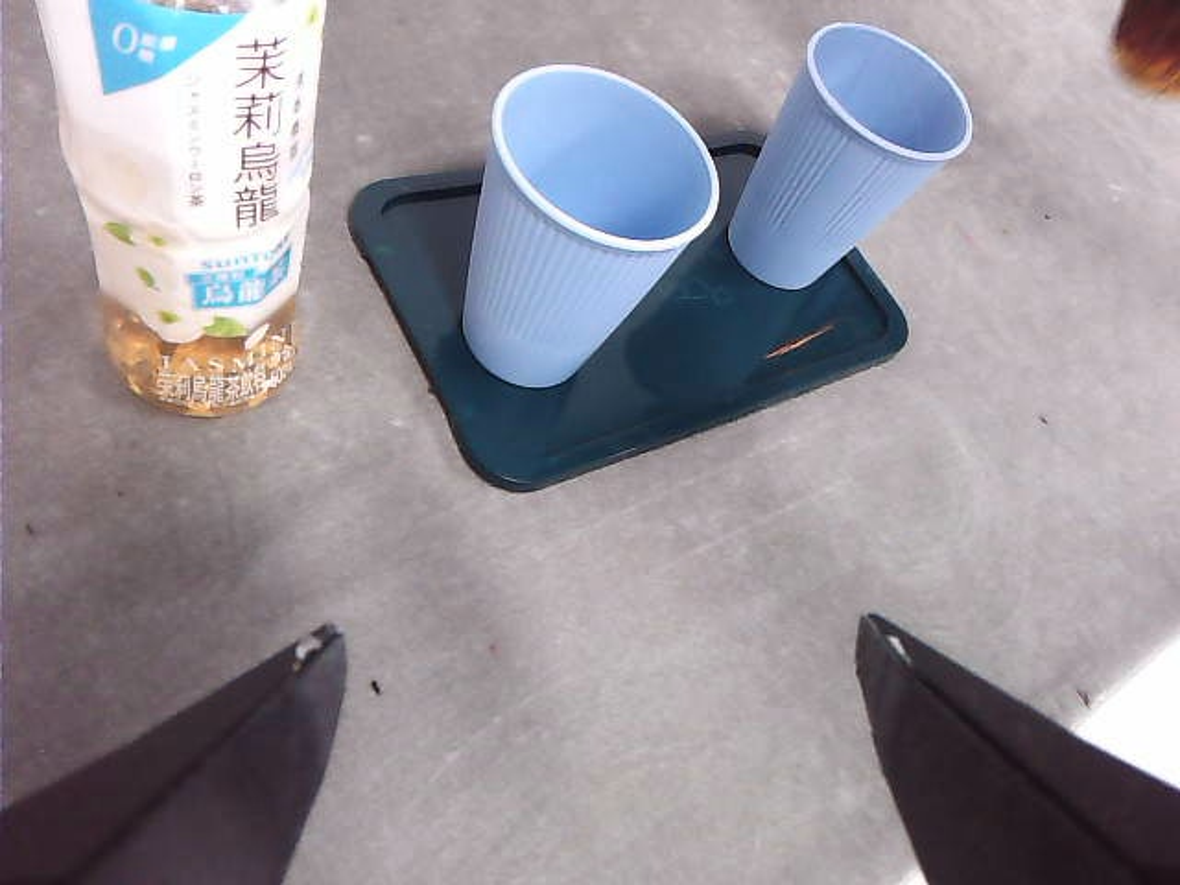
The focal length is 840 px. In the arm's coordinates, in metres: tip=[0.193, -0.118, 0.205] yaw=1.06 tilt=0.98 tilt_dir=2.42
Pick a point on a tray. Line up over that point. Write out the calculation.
Tray: pixel (719, 345)
Going straight down, the gripper lands at: (439, 846)
Offset right in the picture: about 0.111 m
Offset up in the picture: about 0.225 m
Picture right, in the arm's axes = (cos(yaw), sin(yaw)) = (cos(1.06), sin(1.06)) = (0.489, 0.872)
Picture up, in the arm's axes = (-sin(yaw), cos(yaw)) = (-0.872, 0.489)
Move = offset right * picture right + offset up * picture up = 0.111 * (0.489, 0.872) + 0.225 * (-0.872, 0.489) = (-0.142, 0.207) m
Target = tip + move = (0.193, -0.118) + (-0.142, 0.207) = (0.051, 0.089) m
Distance to move = sqrt((-0.142)^2 + 0.207^2) = 0.251 m
Lined up already (within 0.02 m)? 0.251 >= 0.02, so no
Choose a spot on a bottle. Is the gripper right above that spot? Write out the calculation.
Bottle: pixel (187, 96)
Going straight down, the gripper lands at: (439, 846)
Offset right in the picture: about -0.092 m
Offset up in the picture: about 0.127 m
Picture right, in the arm's axes = (cos(yaw), sin(yaw)) = (cos(1.06), sin(1.06)) = (0.489, 0.872)
Picture up, in the arm's axes = (-sin(yaw), cos(yaw)) = (-0.872, 0.489)
Move = offset right * picture right + offset up * picture up = -0.092 * (0.489, 0.872) + 0.127 * (-0.872, 0.489) = (-0.156, -0.018) m
Target = tip + move = (0.193, -0.118) + (-0.156, -0.018) = (0.037, -0.136) m
Distance to move = sqrt((-0.156)^2 + (-0.018)^2) = 0.157 m
Lined up (within 0.02 m)? 0.157 >= 0.02, so no
